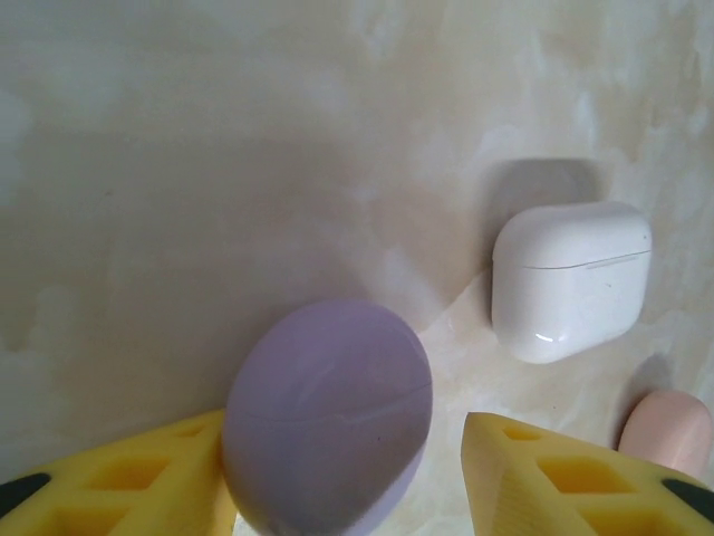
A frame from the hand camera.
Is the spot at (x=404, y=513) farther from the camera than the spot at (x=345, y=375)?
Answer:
yep
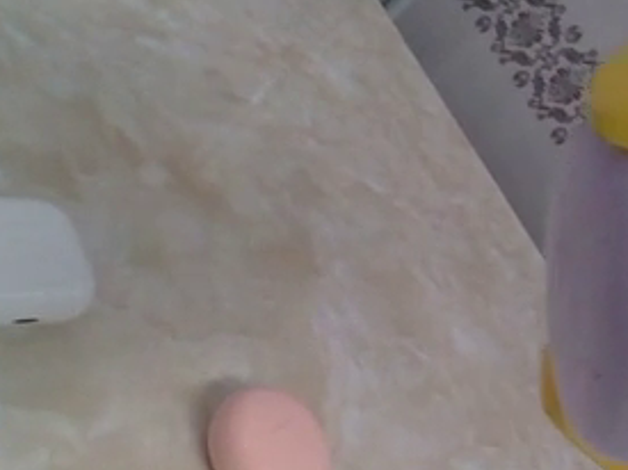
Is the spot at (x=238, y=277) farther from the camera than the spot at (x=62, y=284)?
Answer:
yep
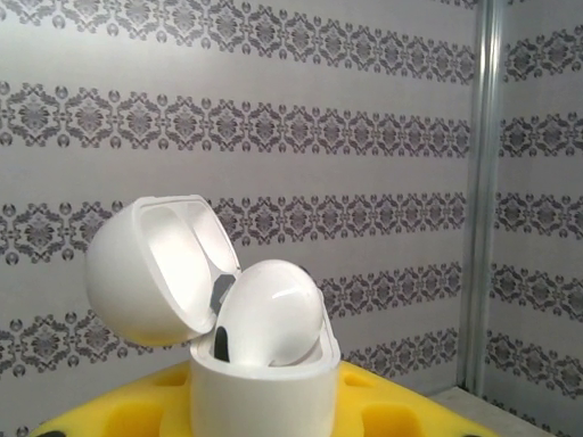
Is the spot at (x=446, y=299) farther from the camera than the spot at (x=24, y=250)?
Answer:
yep
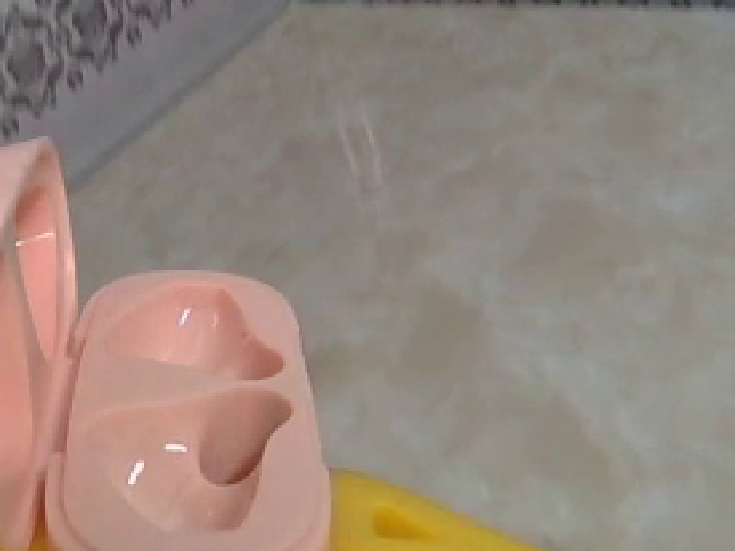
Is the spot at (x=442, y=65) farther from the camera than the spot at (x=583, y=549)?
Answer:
yep
